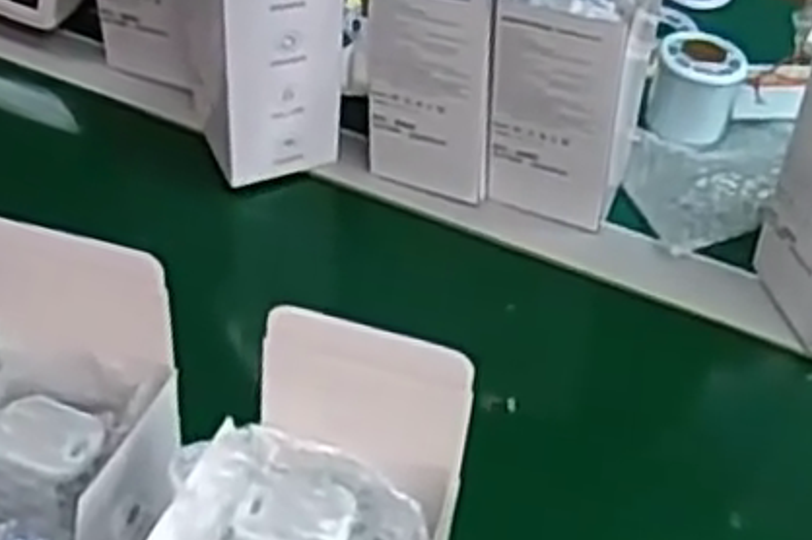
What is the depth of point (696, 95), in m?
0.797
